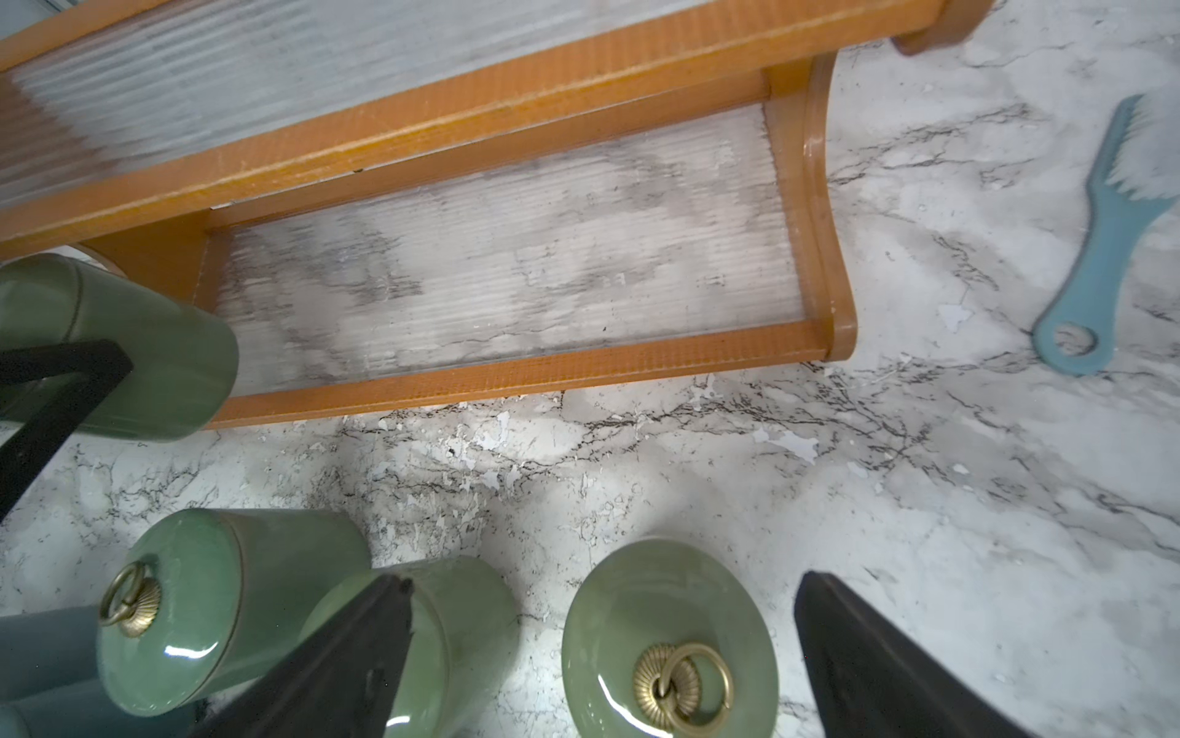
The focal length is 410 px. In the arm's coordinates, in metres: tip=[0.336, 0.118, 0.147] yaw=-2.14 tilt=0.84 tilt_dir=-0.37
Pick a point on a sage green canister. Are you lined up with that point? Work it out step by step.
Sage green canister: at (223, 580)
Where the gripper would land if lowered vertically: (629, 576)
Offset right in the picture ≈ -0.173 m
Offset up in the picture ≈ -0.005 m
Picture right, in the arm's axes = (cos(yaw), sin(yaw)) = (cos(-2.14), sin(-2.14)) = (-0.539, -0.842)
Picture up, in the arm's axes = (-sin(yaw), cos(yaw)) = (0.842, -0.539)
Move = offset right × picture right + offset up × picture up = -0.173 × (-0.539, -0.842) + (-0.005) × (0.842, -0.539) = (0.089, 0.148) m
New position = tip + move = (0.336, 0.118) + (0.089, 0.148) = (0.425, 0.266) m
Distance to move = √(0.089² + 0.148²) = 0.173 m
Lined up (within 0.02 m)? 0.173 ≥ 0.02, so no
